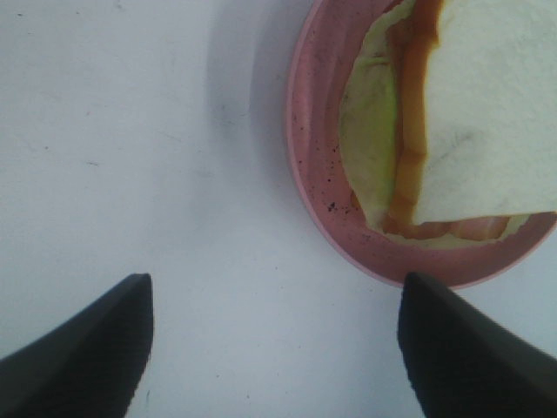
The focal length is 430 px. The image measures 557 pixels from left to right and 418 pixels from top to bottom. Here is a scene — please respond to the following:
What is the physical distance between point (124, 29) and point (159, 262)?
0.125 metres

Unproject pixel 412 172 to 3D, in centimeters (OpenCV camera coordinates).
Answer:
(7.1, -1.1, 22.9)

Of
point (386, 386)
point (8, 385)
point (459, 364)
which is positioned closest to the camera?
point (8, 385)

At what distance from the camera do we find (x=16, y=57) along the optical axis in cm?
21.0

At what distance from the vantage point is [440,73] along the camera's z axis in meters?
0.221

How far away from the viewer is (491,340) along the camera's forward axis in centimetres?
8.4

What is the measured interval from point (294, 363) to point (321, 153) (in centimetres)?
13.8

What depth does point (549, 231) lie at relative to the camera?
279 mm

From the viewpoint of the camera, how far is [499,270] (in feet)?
0.914

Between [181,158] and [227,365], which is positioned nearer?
[181,158]

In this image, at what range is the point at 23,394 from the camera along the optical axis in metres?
0.064

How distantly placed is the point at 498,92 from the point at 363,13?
8.4 centimetres

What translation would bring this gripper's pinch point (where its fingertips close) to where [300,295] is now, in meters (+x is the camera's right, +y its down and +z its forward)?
(0.014, 0.034, 0.157)

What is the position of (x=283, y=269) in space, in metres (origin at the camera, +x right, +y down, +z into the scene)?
(0.003, 0.047, 0.270)

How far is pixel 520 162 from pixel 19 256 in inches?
10.77

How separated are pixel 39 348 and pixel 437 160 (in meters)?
0.201

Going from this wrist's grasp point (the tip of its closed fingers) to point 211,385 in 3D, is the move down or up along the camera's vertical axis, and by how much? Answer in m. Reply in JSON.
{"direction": "down", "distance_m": 0.087}

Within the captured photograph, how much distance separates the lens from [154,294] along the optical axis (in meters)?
0.250

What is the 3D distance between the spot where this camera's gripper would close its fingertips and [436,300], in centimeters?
4.2

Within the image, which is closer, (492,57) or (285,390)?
(492,57)

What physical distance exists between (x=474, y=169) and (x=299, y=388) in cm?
17.6

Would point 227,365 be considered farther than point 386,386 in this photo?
No

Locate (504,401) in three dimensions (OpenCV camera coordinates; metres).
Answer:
(0.038, 0.035, 0.073)

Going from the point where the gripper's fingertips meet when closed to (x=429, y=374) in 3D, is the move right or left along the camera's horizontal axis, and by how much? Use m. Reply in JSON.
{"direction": "right", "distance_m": 0.035}

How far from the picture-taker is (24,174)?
0.221 m

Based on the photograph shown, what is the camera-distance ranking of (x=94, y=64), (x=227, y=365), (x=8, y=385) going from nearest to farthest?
(x=8, y=385), (x=94, y=64), (x=227, y=365)

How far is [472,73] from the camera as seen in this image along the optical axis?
227mm
